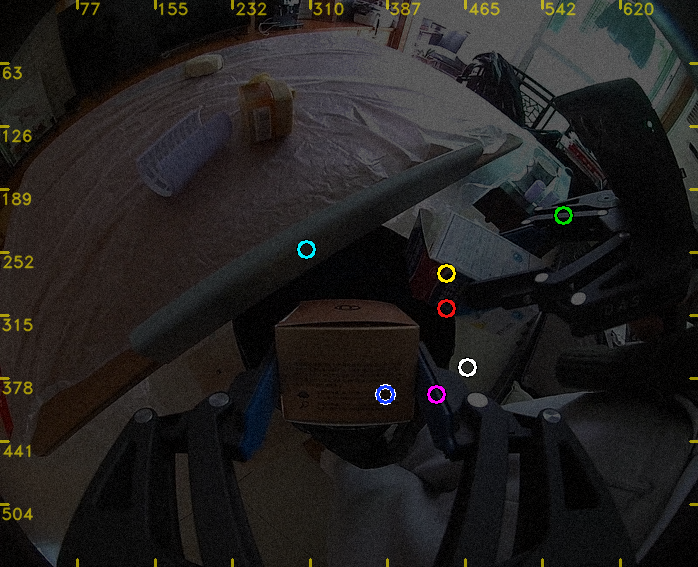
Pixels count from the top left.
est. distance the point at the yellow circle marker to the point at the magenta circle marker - 8.3 cm
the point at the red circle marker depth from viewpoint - 16.3 cm
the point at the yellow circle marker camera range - 14.3 cm
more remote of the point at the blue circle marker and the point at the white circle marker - the point at the white circle marker
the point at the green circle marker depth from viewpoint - 13.3 cm
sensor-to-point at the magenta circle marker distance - 7.8 cm
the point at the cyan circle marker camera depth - 13.7 cm
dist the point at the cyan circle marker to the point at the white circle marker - 92.3 cm
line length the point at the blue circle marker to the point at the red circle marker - 8.6 cm
